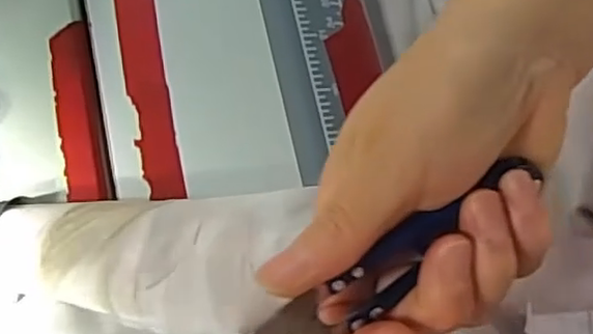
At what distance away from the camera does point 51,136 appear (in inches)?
11.34

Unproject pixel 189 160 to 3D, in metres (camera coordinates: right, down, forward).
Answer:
(-0.044, -0.003, 0.281)

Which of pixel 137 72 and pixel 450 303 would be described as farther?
pixel 137 72

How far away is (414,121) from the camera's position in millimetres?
194

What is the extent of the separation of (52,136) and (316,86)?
11.1 centimetres

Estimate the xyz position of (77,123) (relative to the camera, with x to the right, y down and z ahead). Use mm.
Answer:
(-90, -18, 287)

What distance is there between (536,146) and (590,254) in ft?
0.26

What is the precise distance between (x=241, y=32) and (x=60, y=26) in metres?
0.08

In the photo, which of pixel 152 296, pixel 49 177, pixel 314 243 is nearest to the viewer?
pixel 314 243

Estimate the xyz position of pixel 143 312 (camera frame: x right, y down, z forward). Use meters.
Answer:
(-0.050, 0.048, 0.226)

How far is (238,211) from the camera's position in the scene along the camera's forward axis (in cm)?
24.9

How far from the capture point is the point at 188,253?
0.781ft

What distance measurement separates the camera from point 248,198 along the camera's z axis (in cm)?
25.6

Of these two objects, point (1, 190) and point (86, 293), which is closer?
point (86, 293)

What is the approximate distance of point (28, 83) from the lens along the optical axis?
0.973ft

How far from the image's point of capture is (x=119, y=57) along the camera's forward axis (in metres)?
0.30

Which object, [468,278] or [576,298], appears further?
[576,298]

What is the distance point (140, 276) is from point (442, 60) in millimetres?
123

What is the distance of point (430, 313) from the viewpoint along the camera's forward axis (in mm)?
200

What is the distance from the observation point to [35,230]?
25.7 cm

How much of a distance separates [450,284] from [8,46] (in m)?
0.22

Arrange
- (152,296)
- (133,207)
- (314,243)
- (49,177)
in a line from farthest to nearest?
(49,177) → (133,207) → (152,296) → (314,243)

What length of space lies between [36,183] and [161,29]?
0.08m
